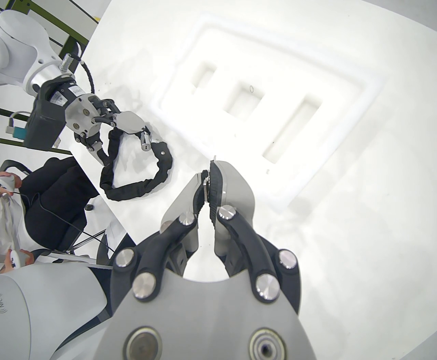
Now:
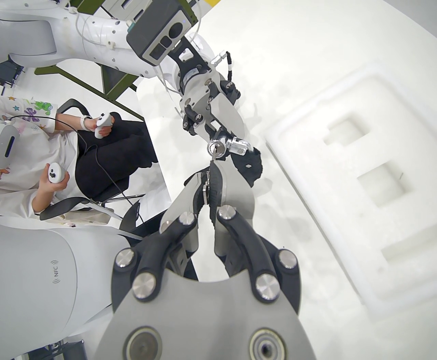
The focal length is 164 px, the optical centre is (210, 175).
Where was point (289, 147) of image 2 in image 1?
[169, 111]
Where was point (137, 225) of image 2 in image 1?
[109, 256]
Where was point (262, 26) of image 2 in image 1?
[131, 29]
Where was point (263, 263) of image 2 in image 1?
on the gripper
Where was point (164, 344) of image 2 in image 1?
on the gripper
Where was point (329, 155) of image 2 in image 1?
[198, 103]
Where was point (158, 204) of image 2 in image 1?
[121, 229]
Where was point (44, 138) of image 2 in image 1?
out of view
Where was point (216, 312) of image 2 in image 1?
on the gripper
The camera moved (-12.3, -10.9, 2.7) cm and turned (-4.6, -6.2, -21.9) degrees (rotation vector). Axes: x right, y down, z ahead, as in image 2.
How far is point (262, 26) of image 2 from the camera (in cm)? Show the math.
In image 1: (131, 29)
Lens distortion: too large to triangulate
Depth ≈ 36.5 cm
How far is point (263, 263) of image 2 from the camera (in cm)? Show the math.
In image 1: it moves with the camera, so can't triangulate
Depth ≈ 6.4 cm
